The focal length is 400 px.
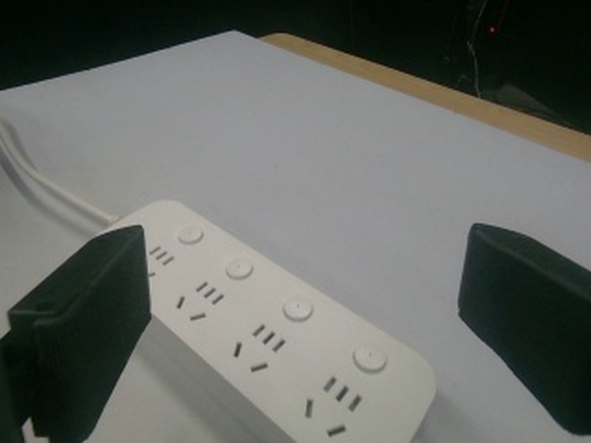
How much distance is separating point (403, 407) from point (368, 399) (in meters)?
0.01

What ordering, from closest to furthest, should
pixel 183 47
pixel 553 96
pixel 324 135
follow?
pixel 324 135 < pixel 183 47 < pixel 553 96

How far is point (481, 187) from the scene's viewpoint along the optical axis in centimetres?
34.4

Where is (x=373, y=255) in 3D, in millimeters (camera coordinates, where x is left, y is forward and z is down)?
(-53, 280, 23)

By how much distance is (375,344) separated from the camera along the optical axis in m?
0.19

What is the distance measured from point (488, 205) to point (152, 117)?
337 mm

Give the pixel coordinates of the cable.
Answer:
(17, 161)

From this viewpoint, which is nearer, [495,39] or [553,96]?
[553,96]

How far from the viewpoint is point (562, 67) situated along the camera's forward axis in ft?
5.68

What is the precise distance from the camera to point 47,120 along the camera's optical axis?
0.41 meters

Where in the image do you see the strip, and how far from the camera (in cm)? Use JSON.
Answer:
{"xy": [277, 323], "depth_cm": 19.8}

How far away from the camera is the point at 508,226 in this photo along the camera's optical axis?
1.012 ft

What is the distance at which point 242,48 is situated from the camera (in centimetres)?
59.3

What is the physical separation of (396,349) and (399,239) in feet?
0.38

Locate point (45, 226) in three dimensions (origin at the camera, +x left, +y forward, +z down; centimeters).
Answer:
(19.0, 28.8, 0.4)

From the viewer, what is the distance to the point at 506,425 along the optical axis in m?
0.20

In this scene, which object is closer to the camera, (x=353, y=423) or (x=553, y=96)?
(x=353, y=423)

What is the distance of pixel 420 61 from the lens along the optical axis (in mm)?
1928

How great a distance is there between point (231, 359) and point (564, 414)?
136mm
